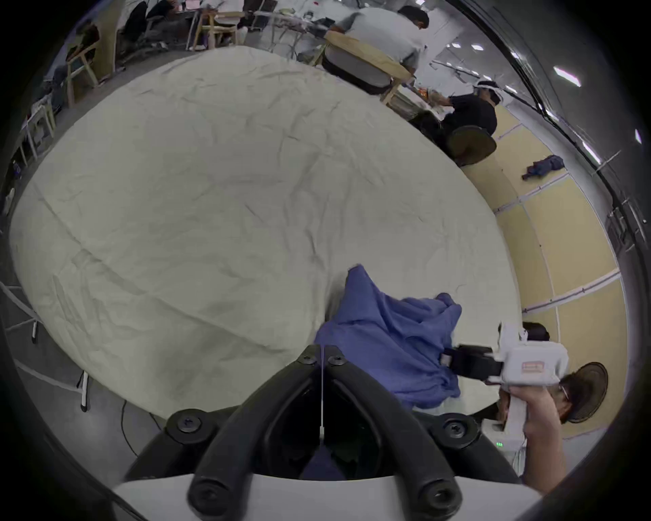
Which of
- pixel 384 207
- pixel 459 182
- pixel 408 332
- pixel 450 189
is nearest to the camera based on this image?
pixel 408 332

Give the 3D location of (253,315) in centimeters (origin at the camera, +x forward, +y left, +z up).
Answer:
(18.9, 7.7, -5.7)

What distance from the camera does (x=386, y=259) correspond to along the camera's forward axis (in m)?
0.301

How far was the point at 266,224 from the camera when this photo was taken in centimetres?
23.1

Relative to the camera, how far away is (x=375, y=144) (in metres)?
0.441

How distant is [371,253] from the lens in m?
0.291

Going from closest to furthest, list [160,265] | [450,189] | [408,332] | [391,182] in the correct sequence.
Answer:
1. [160,265]
2. [408,332]
3. [391,182]
4. [450,189]

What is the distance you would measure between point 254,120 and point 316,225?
9.92 inches

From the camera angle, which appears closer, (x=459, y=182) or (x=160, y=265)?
(x=160, y=265)

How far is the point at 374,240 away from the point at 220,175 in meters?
0.252

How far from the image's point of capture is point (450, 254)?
0.414 m

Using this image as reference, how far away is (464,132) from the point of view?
95.9cm

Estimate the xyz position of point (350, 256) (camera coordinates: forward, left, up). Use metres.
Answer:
(0.270, -0.035, 0.006)

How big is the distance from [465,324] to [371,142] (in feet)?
1.663

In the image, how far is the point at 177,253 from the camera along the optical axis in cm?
17.2

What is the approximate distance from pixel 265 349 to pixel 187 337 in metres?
0.083

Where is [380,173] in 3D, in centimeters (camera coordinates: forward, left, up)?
(39.1, -12.3, 19.7)

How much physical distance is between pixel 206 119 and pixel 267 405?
40.9 cm

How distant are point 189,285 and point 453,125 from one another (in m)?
1.767

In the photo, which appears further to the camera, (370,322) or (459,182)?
(459,182)

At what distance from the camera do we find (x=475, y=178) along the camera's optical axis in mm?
1666

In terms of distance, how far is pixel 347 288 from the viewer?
230 mm
